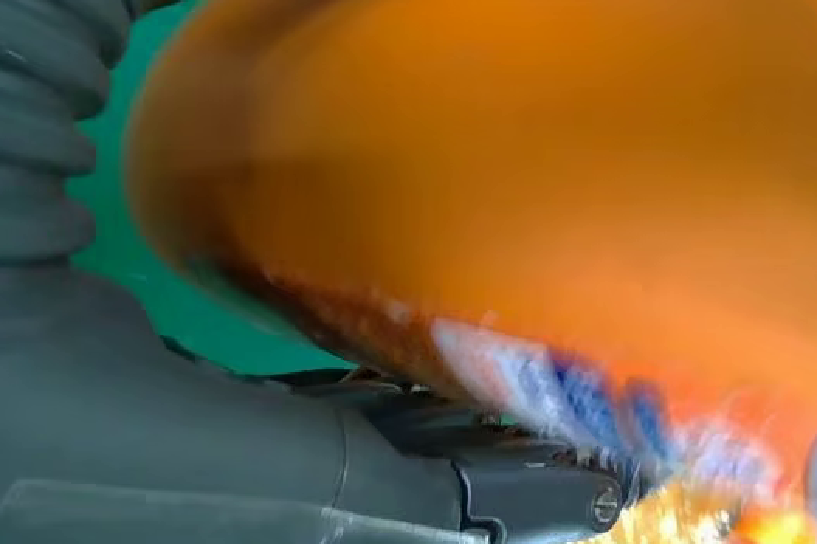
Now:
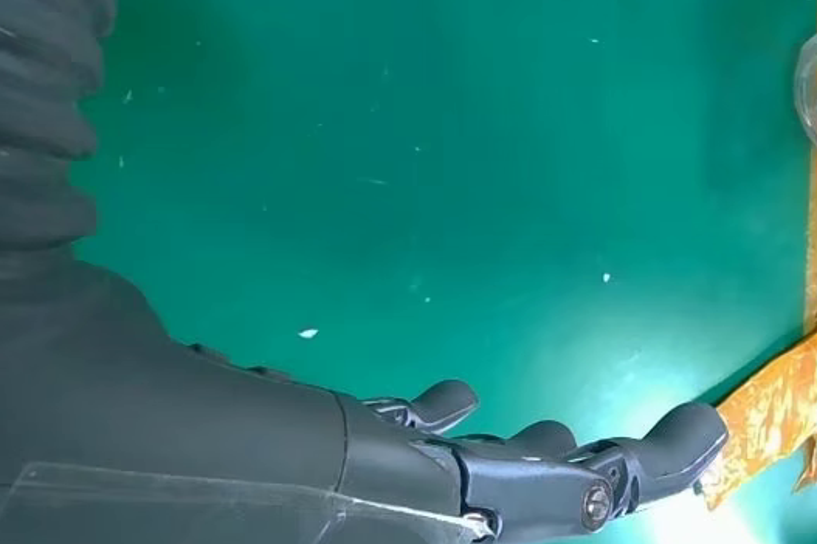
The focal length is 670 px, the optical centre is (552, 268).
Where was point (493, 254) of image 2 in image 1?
[285, 355]
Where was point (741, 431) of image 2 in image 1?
out of view
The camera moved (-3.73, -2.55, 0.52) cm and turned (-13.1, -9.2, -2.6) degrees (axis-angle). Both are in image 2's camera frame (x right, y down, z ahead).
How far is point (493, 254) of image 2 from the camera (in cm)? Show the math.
Match in image 1: (285, 355)
Lens distortion: small
Without the rotation = (285, 355) rotated by (13.1, 9.2, 2.6) degrees = (404, 191)
Disparity in x = 404 - 493 = -89 px
Pixels from centre = 404 - 552 = -148 px
Depth = (focal length * move right - pixels from centre * move ahead) / disparity = (670 * (-3.73) - (-148) * 0.52) / (-89) = (-2499.1 - (-76.96)) / (-89) = -2422.14 / (-89) = 27.2 cm
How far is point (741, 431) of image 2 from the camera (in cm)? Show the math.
Match in image 1: out of view, so can't triangulate
Estimated depth ~ 44.5 cm
